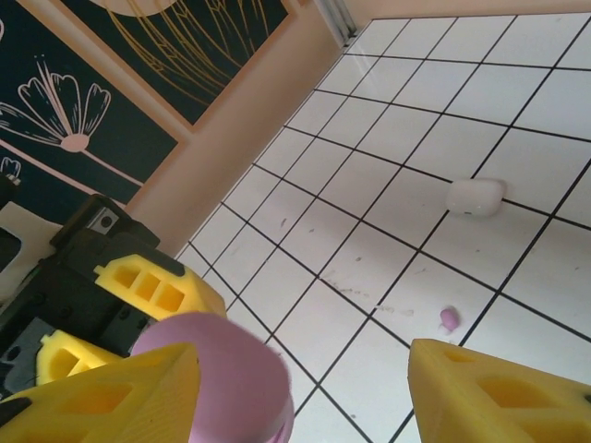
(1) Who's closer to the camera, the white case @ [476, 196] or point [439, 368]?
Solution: point [439, 368]
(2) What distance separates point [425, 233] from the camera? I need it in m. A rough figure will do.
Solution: 0.45
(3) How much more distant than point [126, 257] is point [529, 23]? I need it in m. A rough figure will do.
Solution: 0.36
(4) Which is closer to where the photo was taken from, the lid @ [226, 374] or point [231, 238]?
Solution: lid @ [226, 374]
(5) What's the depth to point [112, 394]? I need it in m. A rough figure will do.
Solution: 0.07
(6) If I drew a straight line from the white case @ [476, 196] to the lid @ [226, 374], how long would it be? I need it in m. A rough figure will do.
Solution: 0.39
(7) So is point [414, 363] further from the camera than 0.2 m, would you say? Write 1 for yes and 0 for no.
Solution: 0
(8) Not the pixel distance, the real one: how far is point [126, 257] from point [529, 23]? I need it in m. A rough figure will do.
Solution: 0.63
